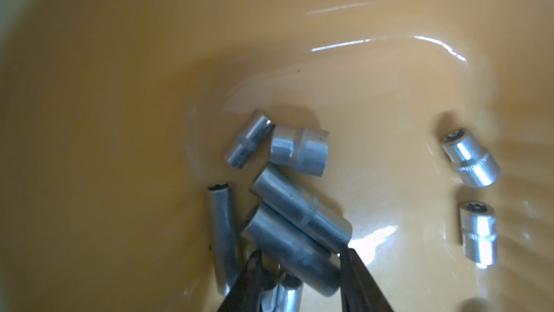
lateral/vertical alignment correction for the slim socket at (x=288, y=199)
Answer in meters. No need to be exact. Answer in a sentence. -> In the plane normal to the approach direction, the tool must move to align with the slim socket at (x=288, y=199) by 0.01 m left and 0.02 m up.
